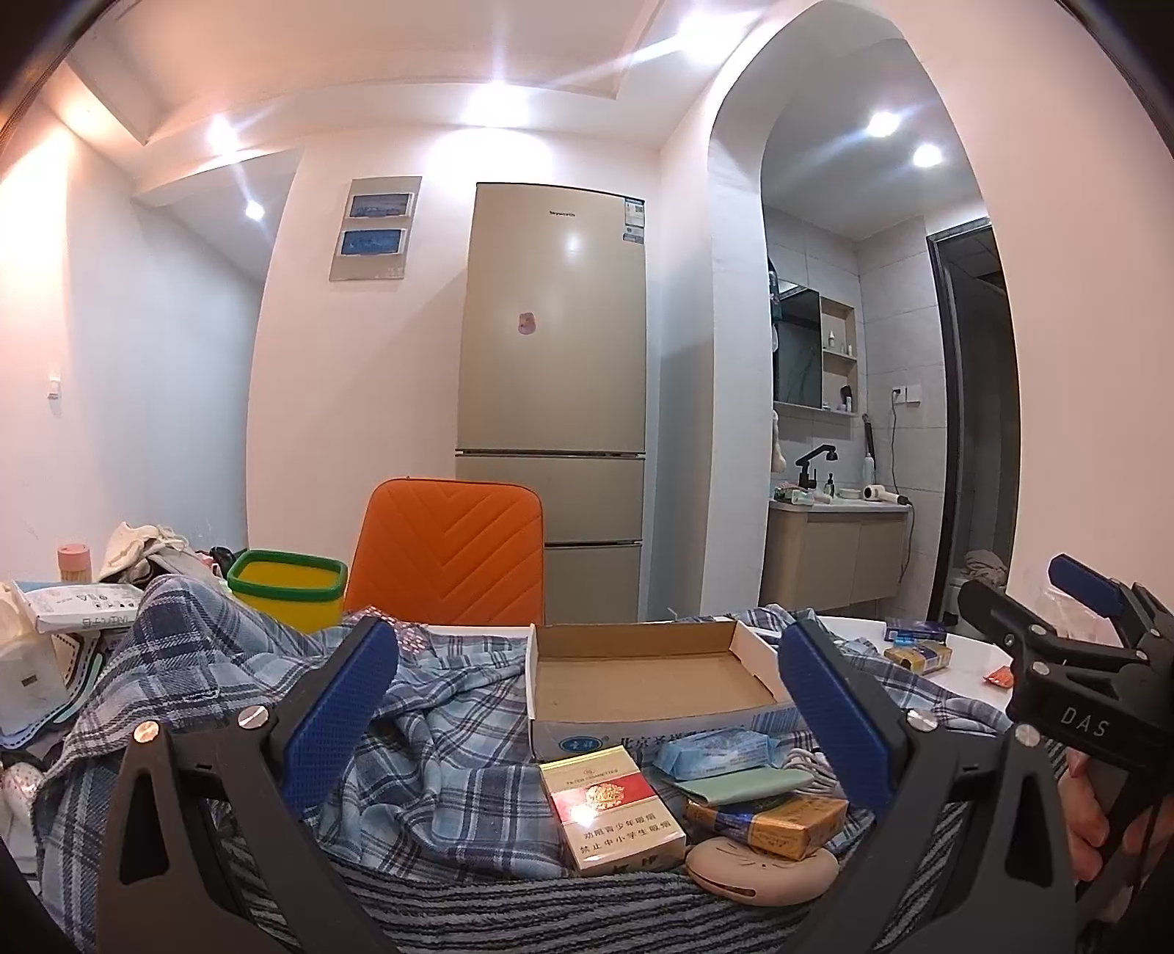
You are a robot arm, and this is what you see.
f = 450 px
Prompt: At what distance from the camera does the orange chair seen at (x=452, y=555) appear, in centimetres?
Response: About 76 centimetres.

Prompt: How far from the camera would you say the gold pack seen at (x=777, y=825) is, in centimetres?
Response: About 17 centimetres.

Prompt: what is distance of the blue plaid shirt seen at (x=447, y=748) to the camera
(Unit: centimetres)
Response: About 29 centimetres.

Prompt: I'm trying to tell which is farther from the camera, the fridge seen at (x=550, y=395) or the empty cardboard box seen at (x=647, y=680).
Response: The fridge.

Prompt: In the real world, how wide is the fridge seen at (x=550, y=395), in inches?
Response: About 21 inches.

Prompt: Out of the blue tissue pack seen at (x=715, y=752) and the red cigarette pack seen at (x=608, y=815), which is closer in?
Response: The red cigarette pack.

